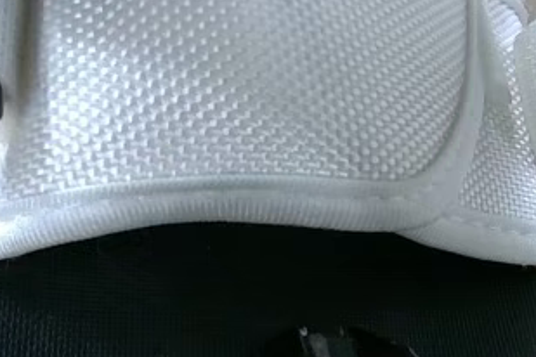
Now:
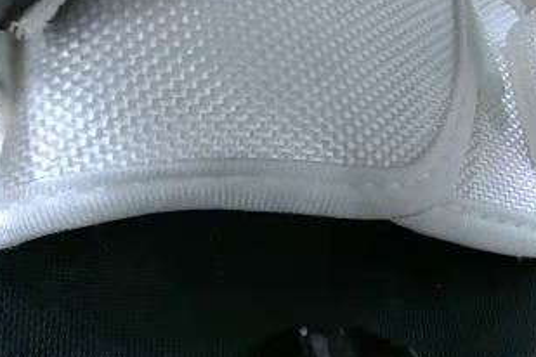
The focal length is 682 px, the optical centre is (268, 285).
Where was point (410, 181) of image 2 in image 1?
[414, 193]
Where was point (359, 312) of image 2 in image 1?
[358, 321]
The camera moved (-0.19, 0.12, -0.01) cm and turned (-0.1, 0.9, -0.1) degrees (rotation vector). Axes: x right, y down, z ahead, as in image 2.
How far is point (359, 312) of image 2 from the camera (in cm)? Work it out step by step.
Match in image 1: (358, 321)
Lens distortion: small
Corrected for the turn = (358, 321) rotated by (0.1, -0.9, 0.1) degrees = (347, 320)
Parallax in x = 347 - 359 = -12 px
Pixels from centre = 347 - 268 = 79 px
Depth = (focal length · move right - pixels from centre · move ahead) / parallax = (682 · (-0.19) - 79 · (-0.01)) / (-12) = (-129.58 - (-0.79)) / (-12) = -128.79 / (-12) = 10.7 cm
